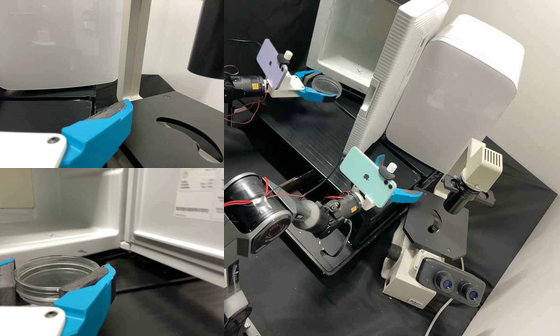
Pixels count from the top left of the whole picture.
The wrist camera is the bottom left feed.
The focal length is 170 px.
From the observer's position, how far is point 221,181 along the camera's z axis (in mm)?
207

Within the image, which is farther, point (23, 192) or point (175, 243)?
point (23, 192)

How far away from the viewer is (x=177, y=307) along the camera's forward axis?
246 mm

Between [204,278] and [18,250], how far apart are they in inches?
10.54

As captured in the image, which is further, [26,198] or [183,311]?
[26,198]

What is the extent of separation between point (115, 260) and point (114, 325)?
23.0cm

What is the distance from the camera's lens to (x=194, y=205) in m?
0.24

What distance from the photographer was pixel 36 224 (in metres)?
0.48

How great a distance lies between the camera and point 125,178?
0.35 meters

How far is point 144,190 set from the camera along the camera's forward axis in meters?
0.32

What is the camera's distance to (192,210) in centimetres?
24.5

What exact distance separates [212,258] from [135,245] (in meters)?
0.16

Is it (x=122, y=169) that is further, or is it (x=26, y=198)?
(x=26, y=198)

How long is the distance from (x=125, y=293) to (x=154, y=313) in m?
0.06

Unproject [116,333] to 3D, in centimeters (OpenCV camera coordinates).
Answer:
(0.5, 9.3, 19.6)

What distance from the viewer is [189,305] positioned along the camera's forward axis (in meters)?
0.25

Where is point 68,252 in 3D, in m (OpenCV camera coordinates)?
(-0.080, 0.001, 0.309)
